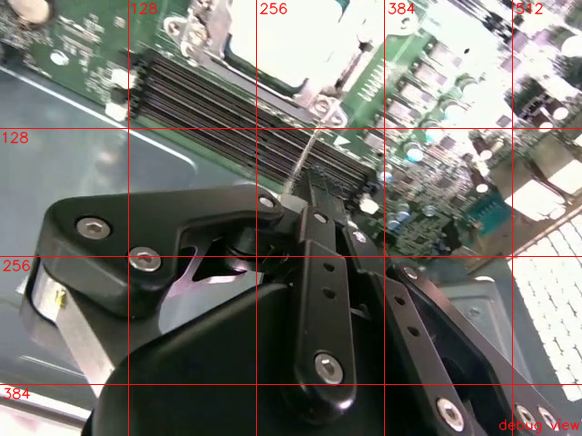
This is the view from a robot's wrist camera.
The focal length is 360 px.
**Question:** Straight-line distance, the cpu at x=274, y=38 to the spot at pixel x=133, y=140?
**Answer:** 100 mm

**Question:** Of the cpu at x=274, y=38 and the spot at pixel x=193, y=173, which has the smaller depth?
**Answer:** the cpu at x=274, y=38

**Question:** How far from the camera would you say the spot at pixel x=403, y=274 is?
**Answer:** 115 mm

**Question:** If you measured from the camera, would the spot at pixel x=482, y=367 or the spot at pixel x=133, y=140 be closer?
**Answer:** the spot at pixel x=482, y=367

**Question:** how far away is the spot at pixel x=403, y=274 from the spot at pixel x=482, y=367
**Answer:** 35 mm

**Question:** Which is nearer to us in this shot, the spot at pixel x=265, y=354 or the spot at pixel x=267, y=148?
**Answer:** the spot at pixel x=265, y=354

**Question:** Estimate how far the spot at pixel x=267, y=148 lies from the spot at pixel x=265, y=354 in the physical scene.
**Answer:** 157 mm

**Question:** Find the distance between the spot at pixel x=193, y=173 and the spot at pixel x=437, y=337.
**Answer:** 159 mm

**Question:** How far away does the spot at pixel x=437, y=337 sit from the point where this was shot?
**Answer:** 102 mm

